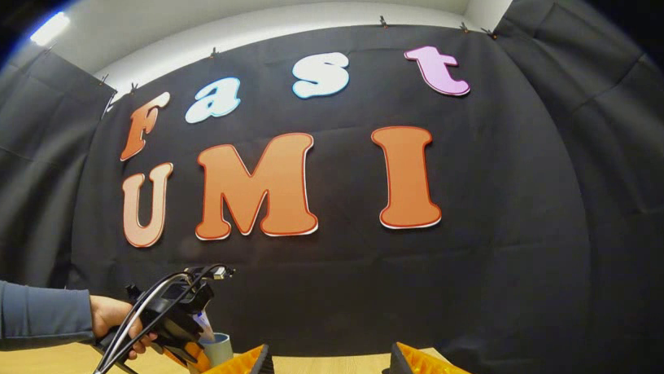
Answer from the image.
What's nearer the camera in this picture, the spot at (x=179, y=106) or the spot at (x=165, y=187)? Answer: the spot at (x=165, y=187)
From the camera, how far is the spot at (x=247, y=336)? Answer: around 559 mm
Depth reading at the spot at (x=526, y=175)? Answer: around 546 mm
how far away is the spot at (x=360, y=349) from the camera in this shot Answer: around 522 mm
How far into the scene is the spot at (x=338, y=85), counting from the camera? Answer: around 725 mm
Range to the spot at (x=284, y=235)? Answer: around 614 mm
